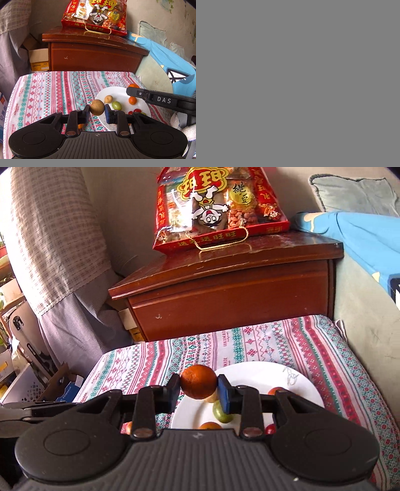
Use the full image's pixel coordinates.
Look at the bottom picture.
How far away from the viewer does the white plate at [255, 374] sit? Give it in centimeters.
27.5 centimeters
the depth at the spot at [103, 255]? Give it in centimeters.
59.3 centimeters
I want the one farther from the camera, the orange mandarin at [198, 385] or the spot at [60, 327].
the spot at [60, 327]
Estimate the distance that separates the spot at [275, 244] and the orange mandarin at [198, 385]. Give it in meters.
0.303 meters
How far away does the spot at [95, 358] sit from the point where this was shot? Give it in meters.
0.591 meters
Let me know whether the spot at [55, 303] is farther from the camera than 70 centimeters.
no
